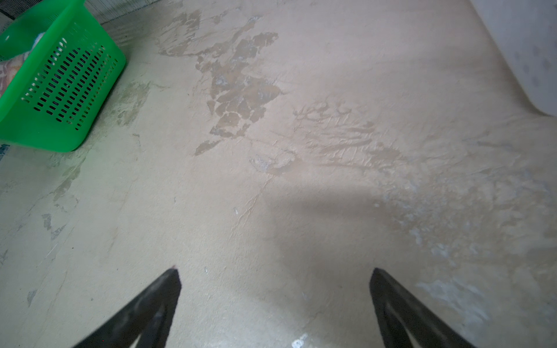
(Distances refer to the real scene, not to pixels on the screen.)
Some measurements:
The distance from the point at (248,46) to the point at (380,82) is 174 mm.
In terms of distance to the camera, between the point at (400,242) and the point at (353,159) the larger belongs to the point at (353,159).
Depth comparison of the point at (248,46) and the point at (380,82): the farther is the point at (248,46).
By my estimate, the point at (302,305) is 137 mm from the camera.
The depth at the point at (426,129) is 147 mm.
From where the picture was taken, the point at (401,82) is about 167 mm away.
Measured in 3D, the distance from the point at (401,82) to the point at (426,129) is 46 mm.
